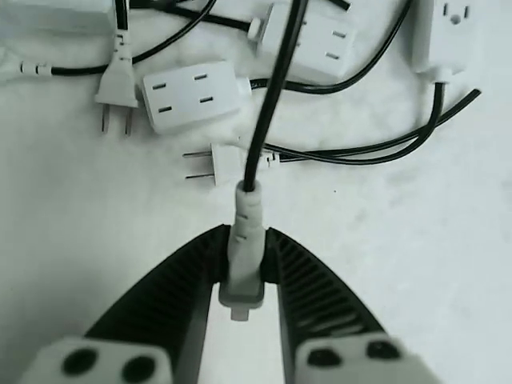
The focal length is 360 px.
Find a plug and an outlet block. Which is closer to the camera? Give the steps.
Plug: pixel (241, 280), depth ≈ 12.4 cm
Outlet block: pixel (192, 94), depth ≈ 18.7 cm
Compare the depths: 12.4 < 18.7
Answer: plug
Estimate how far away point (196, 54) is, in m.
0.207
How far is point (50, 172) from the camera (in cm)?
19.8
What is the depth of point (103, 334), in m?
0.082
